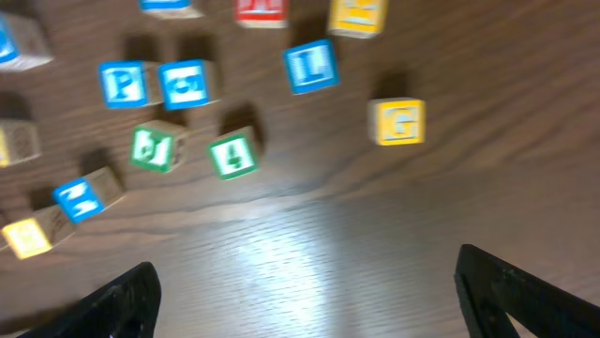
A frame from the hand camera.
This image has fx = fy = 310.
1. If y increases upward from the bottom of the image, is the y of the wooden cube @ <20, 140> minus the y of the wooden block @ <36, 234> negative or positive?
positive
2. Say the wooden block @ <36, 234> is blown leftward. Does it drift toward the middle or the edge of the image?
the edge
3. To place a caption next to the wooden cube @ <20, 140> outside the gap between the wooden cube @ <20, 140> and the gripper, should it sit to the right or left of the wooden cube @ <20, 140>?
left
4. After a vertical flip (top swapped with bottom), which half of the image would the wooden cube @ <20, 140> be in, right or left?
left
